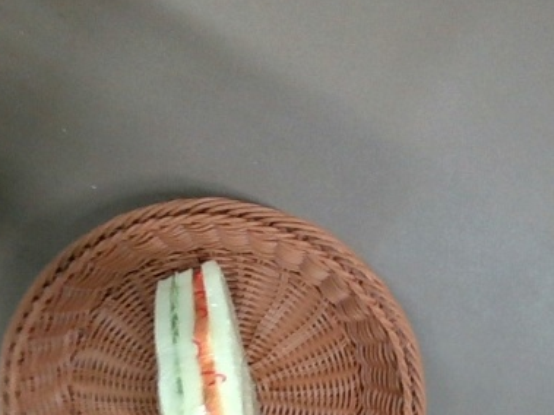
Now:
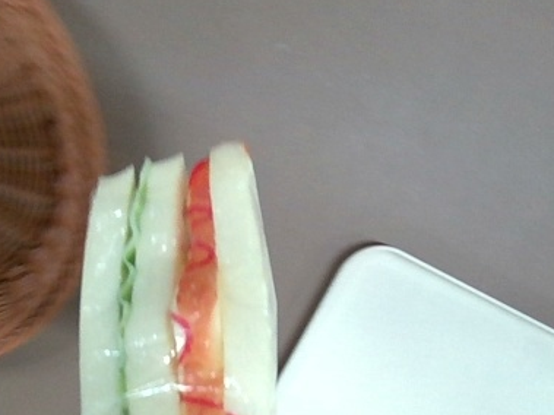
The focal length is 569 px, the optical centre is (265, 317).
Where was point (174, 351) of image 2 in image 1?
out of view
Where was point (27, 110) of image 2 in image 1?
[347, 377]
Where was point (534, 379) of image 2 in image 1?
out of view
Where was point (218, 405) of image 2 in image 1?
out of view
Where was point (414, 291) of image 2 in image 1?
out of view
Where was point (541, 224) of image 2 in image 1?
out of view
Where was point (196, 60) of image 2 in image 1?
[490, 347]
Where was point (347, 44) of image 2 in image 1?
out of view
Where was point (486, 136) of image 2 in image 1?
out of view
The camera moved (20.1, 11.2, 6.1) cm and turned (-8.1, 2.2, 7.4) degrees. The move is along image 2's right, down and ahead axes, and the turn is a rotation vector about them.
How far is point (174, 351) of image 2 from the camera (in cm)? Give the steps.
Match in image 1: out of view, so can't triangulate
Depth by eye ≈ 12.8 cm
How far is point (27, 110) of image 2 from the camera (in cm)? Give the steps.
Match in image 1: (347, 377)
Lens distortion: small
Corrected for the turn = (347, 377) rotated by (8.1, -2.2, -7.4) degrees = (326, 287)
Parallax in x = 326 − 27 = 299 px
Pixels from centre = 326 − 265 = 61 px
Depth = (focal length × move right − pixels from centre × move ahead) ÷ parallax = (569 × 20.1 − 61 × 6.1) ÷ 299 = (11436.9 − 372.1) ÷ 299 = 11064.8 ÷ 299 = 37.0 cm
